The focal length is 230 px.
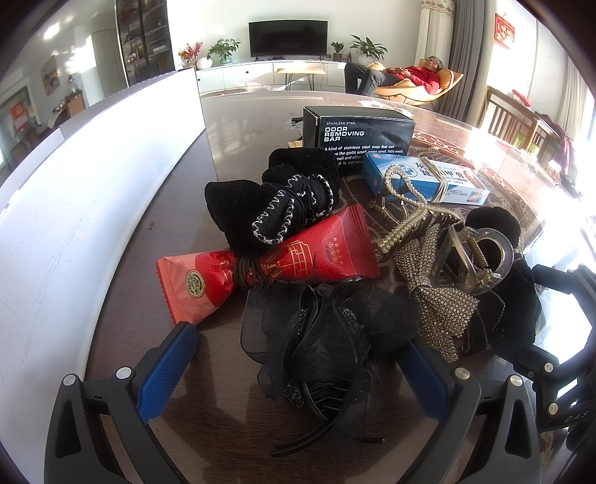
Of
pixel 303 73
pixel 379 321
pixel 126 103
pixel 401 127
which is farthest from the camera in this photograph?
pixel 303 73

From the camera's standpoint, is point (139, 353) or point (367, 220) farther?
point (367, 220)

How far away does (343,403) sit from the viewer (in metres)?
0.070

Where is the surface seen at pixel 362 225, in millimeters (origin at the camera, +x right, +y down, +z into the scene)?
(38, -18, 119)

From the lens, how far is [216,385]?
0.091 m

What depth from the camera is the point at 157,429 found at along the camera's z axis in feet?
0.242

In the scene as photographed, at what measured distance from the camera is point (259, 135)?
0.237 metres

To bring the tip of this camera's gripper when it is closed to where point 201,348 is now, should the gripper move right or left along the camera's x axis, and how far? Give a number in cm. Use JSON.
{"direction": "left", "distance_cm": 4.5}

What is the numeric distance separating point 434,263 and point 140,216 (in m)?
0.210

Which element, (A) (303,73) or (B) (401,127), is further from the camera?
(A) (303,73)

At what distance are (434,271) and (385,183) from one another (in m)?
0.065

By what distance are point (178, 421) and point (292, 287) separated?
8.7 cm

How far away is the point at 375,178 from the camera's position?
16.1 centimetres

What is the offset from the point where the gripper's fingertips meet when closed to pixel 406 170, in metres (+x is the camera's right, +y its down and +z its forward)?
(0.093, -0.106, 0.030)

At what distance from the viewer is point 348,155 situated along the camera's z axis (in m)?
0.168

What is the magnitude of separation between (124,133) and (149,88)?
2.14 inches

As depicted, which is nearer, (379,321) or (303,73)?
(379,321)

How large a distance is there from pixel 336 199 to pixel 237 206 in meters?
0.063

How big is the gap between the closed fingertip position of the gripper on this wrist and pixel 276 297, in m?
0.045

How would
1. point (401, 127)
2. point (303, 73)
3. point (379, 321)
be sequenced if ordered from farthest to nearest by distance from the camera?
point (303, 73), point (401, 127), point (379, 321)

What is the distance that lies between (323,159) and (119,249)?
15.4 cm

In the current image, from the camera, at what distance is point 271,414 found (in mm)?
84

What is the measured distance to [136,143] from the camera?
13.3 cm

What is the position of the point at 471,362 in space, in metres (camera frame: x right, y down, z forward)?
(0.102, 0.060, 0.091)

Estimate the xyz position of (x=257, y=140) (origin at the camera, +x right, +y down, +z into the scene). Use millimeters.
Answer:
(-39, -131, 229)

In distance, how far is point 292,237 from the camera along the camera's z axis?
4.25 inches

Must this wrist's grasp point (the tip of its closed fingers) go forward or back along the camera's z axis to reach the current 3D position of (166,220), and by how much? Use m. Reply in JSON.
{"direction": "forward", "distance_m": 0.025}
